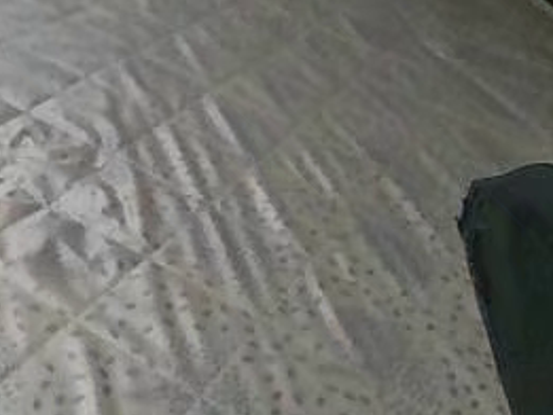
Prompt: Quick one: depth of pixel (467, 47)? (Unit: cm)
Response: approximately 123.6 cm

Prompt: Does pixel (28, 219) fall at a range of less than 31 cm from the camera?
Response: nope

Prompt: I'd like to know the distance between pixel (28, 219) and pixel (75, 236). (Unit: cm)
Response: approximately 3.9 cm

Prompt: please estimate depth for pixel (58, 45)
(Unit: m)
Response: approximately 0.882 m

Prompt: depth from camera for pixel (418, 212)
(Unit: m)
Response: approximately 0.843 m

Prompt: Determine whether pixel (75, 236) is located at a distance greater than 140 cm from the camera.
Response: nope

